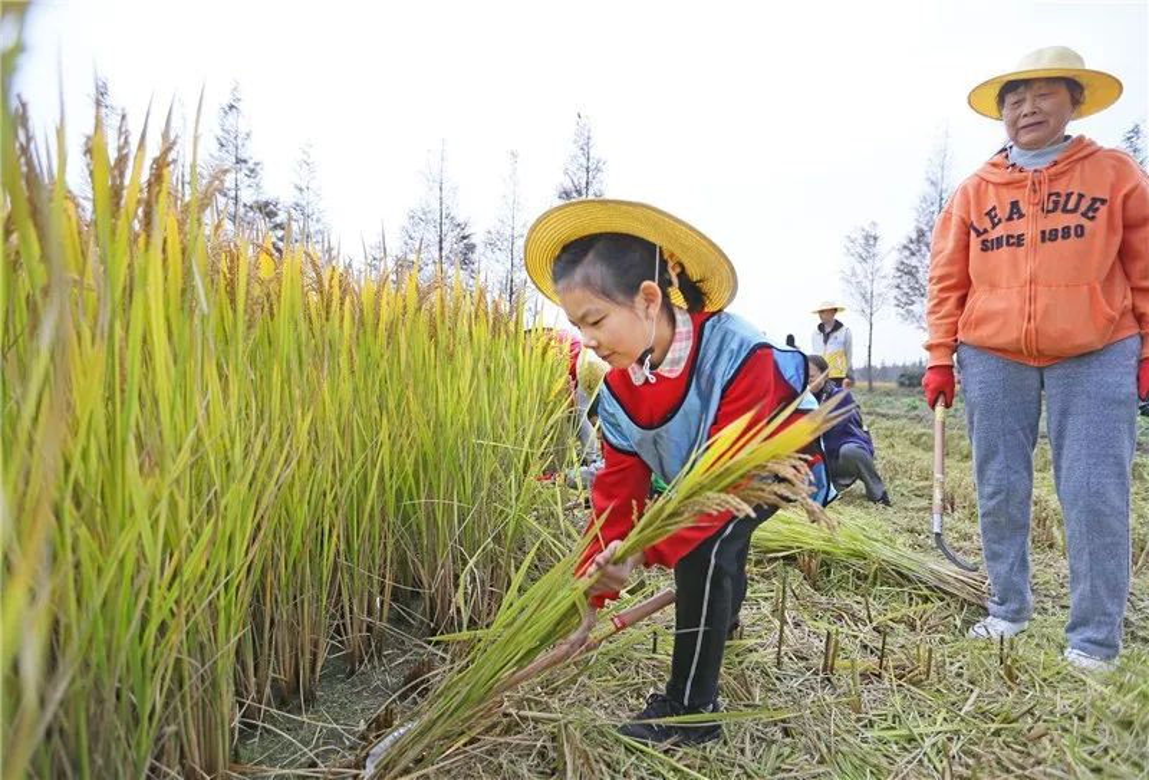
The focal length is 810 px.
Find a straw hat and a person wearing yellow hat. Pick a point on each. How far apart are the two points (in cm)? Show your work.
Straw hat: at (631, 224), depth ≈ 154.5 cm
Person wearing yellow hat: at (667, 418), depth ≈ 158.7 cm
Gap in the image plane ≈ 37.8 cm
Depth gap = 158.7 − 154.5 = 4.2 cm
Distance = √(gap in the image plane² + depth gap²) = √(37.8² + 4.2²) = 38.0 cm
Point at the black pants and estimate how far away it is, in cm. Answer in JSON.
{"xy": [708, 608], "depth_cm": 149.5}
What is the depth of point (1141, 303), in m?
1.885
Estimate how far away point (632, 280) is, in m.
1.528
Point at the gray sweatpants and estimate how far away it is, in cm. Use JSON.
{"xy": [1076, 477], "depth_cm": 191.7}
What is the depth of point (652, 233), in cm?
154.4
